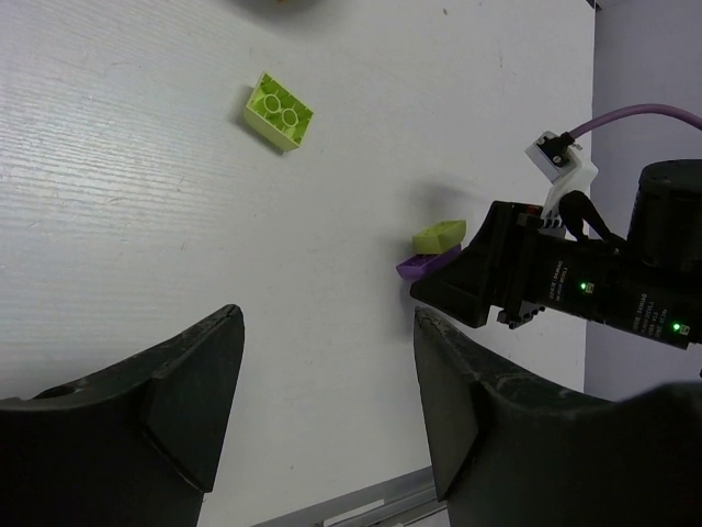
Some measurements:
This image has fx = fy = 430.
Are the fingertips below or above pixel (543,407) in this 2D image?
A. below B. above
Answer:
B.
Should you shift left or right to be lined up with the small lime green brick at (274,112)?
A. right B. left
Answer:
B.
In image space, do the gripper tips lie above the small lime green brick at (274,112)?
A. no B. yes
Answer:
A.
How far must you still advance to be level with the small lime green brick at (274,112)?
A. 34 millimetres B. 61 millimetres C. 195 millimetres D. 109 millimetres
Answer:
C.
